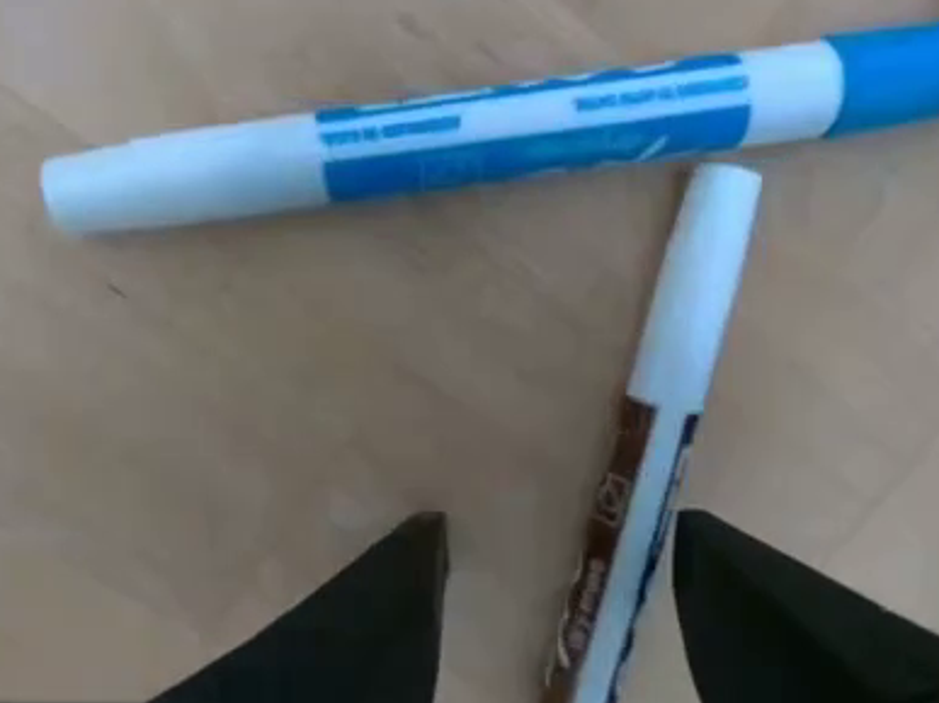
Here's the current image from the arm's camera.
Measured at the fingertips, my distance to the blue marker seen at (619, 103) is 6cm.
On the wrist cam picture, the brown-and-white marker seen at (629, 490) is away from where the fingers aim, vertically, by 1cm up.
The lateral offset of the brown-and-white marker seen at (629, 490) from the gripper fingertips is 1cm to the right.
